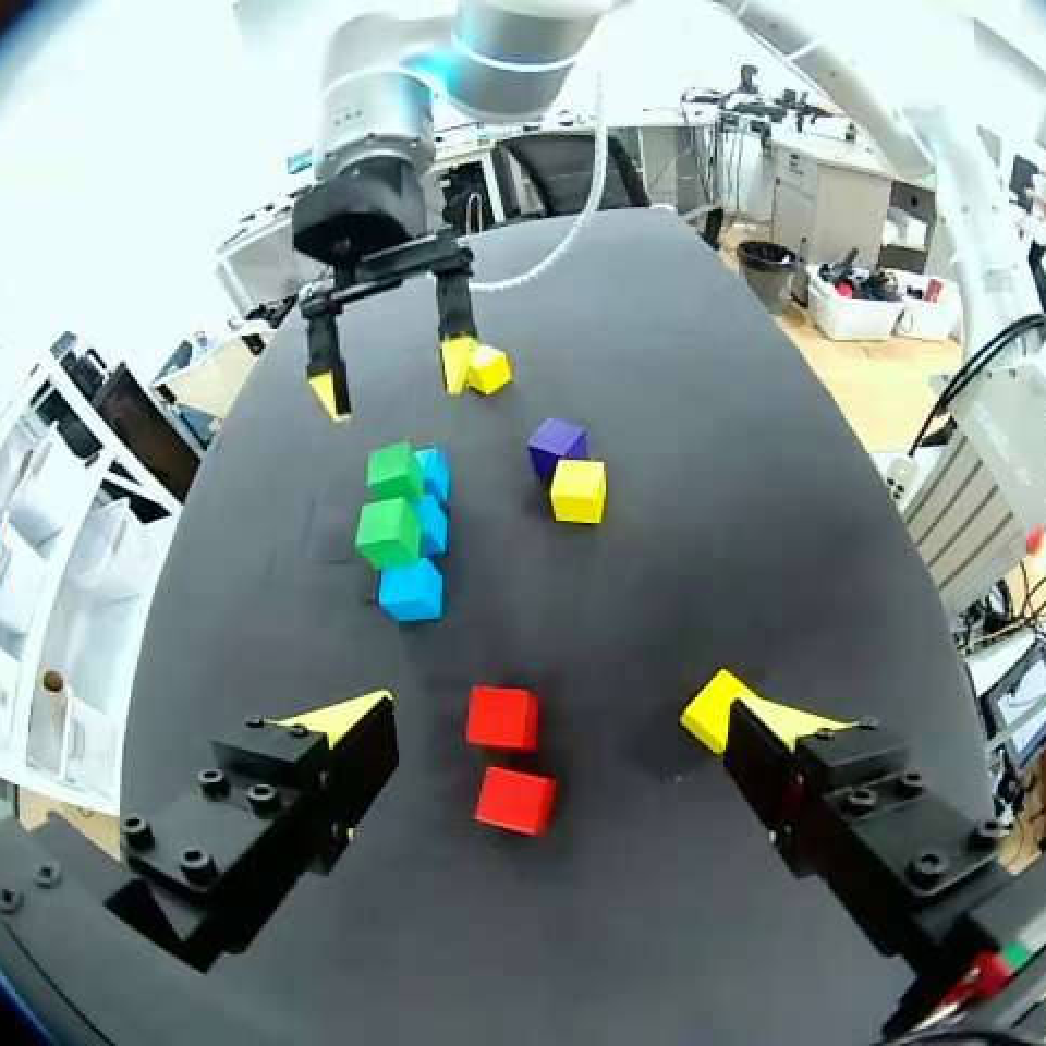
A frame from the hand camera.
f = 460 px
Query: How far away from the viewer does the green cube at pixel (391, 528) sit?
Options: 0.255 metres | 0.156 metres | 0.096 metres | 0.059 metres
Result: 0.255 metres
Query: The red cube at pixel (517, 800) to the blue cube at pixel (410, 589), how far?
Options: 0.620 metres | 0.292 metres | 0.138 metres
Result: 0.138 metres
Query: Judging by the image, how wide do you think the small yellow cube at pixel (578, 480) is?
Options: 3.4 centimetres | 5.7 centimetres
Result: 3.4 centimetres
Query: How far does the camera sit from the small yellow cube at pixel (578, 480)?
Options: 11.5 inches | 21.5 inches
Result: 11.5 inches
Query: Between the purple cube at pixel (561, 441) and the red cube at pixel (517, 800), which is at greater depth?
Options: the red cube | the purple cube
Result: the purple cube
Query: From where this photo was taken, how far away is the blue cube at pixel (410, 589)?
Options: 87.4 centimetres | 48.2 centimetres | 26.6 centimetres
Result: 26.6 centimetres
